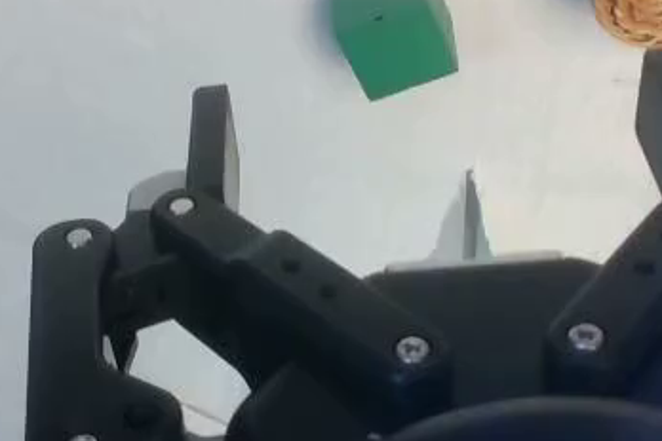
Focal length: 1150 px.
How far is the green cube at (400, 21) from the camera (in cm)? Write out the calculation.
Actual size ≈ 6.1 cm
Endpoints: (338, 46), (446, 4)
Size in the image = √((446 - 338)² + (46 - 4)²) = 116 px
Depth = focal length × actual size / size in the image = 1150 × 6.1 / 116 = 60.5 cm
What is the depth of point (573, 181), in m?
0.706
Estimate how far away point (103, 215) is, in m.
0.734
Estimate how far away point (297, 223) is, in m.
0.736
